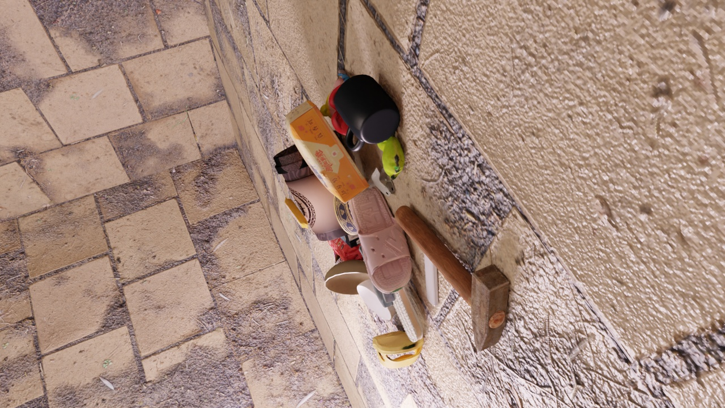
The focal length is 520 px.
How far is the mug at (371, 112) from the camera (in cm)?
88.9
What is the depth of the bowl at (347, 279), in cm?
133.5
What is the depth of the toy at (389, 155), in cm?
92.5
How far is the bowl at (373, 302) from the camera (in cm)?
128.0
